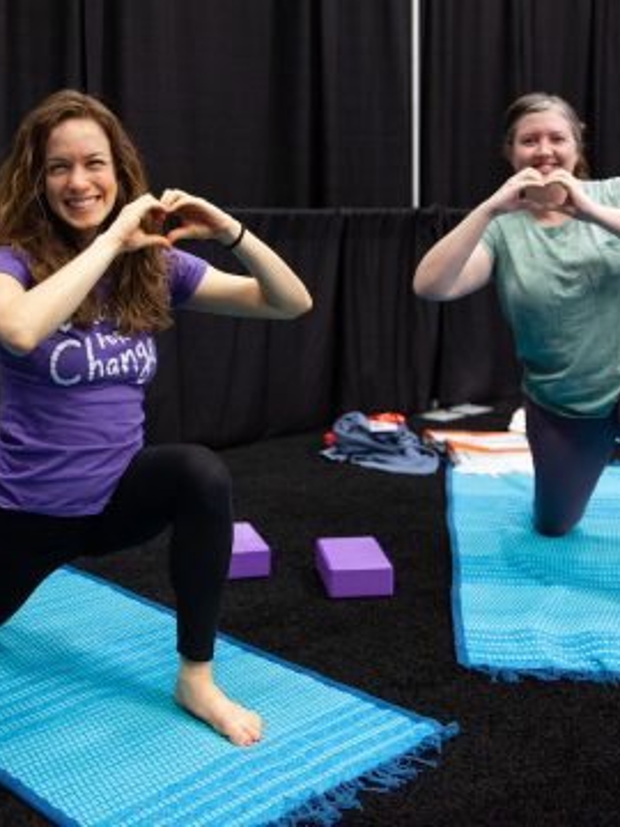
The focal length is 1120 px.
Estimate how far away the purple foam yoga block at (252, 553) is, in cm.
260.5
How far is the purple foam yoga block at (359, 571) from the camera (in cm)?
247.9
